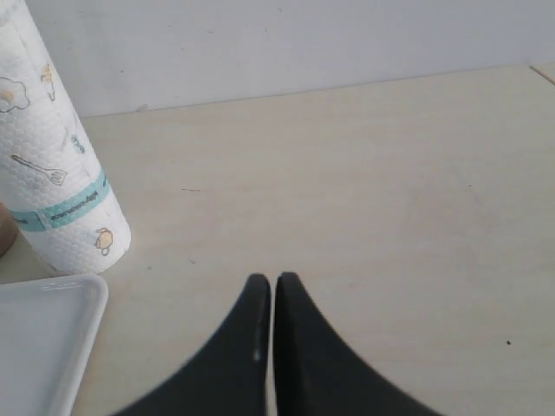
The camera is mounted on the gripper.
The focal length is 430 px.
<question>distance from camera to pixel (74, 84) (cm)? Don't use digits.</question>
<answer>sixty-seven centimetres</answer>
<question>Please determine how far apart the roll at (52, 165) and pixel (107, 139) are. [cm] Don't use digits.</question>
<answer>thirty-one centimetres</answer>
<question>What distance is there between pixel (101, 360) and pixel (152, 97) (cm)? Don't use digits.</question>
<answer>forty-six centimetres</answer>
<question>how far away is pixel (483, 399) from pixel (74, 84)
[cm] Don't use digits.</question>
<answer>sixty-six centimetres</answer>
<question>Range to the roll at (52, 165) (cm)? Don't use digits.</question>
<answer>thirty-three centimetres</answer>
